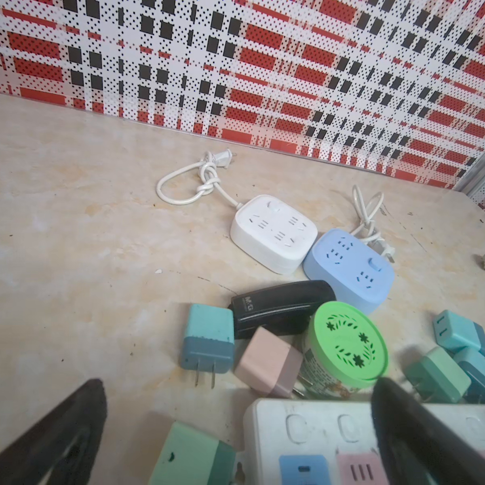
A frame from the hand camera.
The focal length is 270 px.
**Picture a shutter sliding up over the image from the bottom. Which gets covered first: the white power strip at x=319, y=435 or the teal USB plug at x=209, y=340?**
the white power strip

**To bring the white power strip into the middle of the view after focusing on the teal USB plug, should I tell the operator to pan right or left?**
right

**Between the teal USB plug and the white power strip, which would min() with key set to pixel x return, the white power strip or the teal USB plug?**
the teal USB plug

